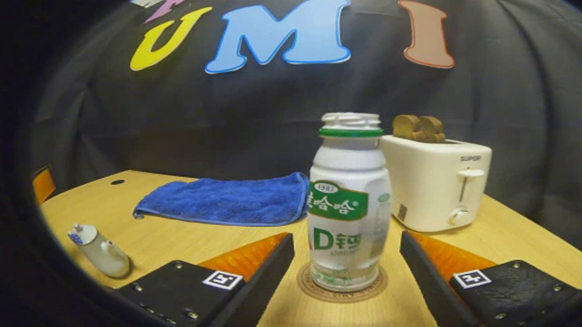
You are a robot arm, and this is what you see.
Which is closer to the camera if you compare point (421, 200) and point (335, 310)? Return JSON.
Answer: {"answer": "point (335, 310)"}
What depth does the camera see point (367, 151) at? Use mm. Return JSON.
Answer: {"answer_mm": 118}
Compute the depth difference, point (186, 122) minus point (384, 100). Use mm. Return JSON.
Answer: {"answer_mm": 117}
